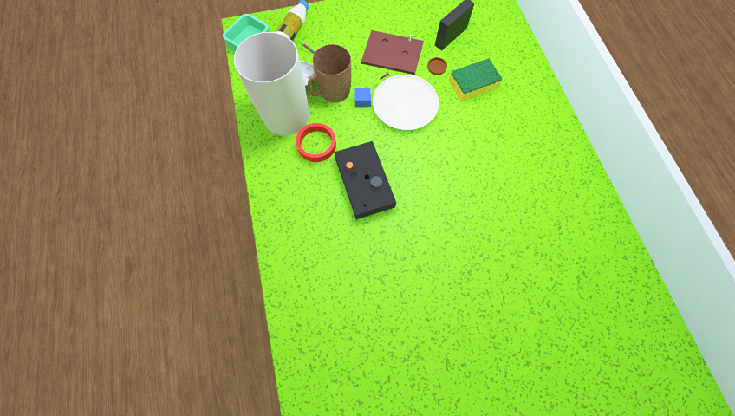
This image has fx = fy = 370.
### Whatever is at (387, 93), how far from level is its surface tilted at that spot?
About 2 deg.

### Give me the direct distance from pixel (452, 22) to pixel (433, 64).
About 0.11 metres.

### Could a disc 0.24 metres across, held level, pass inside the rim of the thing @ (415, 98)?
Nope.

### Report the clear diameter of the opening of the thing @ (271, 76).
About 0.12 metres.

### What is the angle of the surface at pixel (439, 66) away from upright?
About 89 deg.

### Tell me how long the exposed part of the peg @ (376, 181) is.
About 0.01 metres.

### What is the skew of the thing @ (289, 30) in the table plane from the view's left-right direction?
About 68 deg.

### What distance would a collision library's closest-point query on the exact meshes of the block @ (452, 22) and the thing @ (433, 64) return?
About 0.03 metres.

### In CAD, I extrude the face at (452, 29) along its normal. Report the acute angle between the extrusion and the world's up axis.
About 89 deg.

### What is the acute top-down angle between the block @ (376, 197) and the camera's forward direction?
About 19 deg.

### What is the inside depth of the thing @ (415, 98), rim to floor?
About 0.01 metres.

